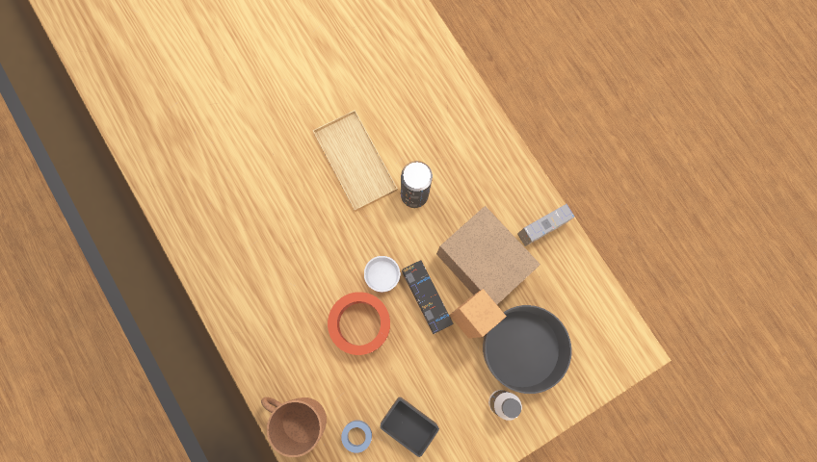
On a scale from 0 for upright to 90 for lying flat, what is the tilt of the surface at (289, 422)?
Approx. 90°
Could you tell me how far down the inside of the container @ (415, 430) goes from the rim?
Approx. 4.3 centimetres
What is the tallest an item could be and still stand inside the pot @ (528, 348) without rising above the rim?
Approx. 5.9 centimetres
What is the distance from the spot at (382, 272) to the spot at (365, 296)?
Approx. 6.8 centimetres
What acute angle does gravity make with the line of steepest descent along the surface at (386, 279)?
Approx. 90°
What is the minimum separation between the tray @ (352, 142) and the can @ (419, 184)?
Approx. 0.7 centimetres
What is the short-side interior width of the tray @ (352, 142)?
Approx. 8.7 centimetres
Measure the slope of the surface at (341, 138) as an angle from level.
Approx. 0°
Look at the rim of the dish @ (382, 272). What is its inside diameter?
Approx. 6.0 centimetres
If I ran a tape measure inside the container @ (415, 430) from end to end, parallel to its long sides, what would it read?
Approx. 8.0 centimetres
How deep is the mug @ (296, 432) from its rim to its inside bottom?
Approx. 10.2 centimetres
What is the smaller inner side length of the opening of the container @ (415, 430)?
Approx. 5.4 centimetres
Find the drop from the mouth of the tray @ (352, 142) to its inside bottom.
Approx. 1.2 centimetres
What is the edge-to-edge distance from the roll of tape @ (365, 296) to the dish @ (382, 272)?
Approx. 1.0 centimetres
